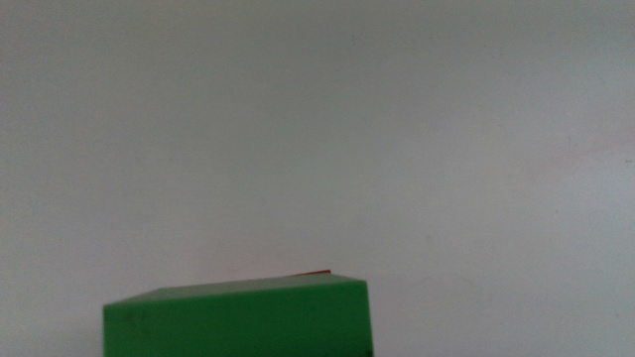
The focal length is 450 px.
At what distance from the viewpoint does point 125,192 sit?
0.183 metres

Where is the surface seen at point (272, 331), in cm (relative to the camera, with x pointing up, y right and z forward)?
(-3.9, -1.1, 11.5)

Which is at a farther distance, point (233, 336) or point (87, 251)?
point (87, 251)

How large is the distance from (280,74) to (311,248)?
0.073 metres

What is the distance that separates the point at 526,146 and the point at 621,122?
1.59 inches

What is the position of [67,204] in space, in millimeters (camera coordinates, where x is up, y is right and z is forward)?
(-10, -100, 183)

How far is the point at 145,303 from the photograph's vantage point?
12.6cm

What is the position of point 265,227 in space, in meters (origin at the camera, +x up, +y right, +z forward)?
(-0.020, -0.021, 0.181)

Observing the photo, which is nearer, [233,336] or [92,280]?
[233,336]

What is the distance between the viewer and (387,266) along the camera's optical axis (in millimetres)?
180

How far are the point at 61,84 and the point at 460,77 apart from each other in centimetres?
16.6

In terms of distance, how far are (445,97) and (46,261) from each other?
0.573 ft

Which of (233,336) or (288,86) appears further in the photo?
(288,86)

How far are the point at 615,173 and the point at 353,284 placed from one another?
123 mm

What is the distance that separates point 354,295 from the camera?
0.416ft

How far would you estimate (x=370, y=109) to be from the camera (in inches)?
7.30

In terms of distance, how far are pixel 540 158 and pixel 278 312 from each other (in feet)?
0.420

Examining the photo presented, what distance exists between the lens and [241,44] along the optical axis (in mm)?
189

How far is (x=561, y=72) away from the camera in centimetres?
18.6

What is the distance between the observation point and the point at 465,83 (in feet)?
0.611

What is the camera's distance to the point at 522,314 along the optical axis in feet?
0.583
